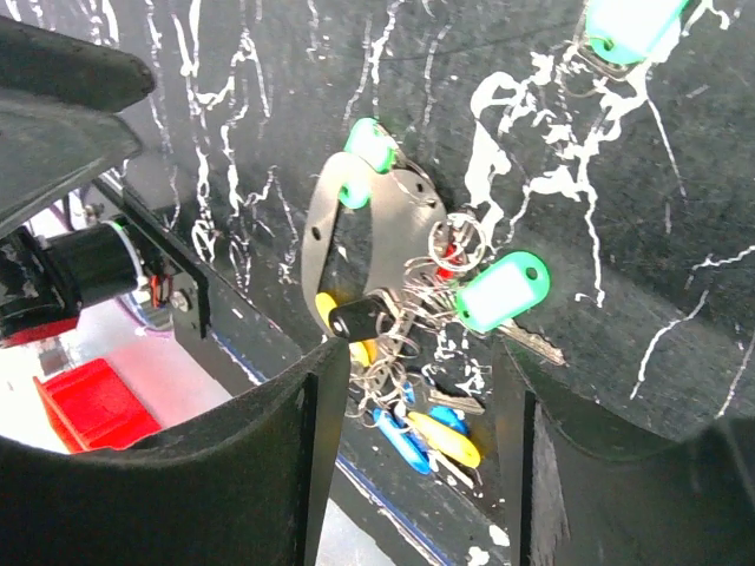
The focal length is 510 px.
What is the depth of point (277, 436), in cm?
8.4
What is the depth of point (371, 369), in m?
0.291
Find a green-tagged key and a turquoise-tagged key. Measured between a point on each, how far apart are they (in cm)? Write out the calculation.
Green-tagged key: pixel (372, 146), depth ≈ 22.5 cm
Turquoise-tagged key: pixel (511, 285), depth ≈ 20.5 cm
Difference across the image ≈ 8.5 cm
Depth difference = 22.5 − 20.5 = 2.0 cm
Distance = √(difference across the image² + depth difference²) = √(8.5² + 2.0²) = 8.7 cm
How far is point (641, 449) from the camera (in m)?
0.068
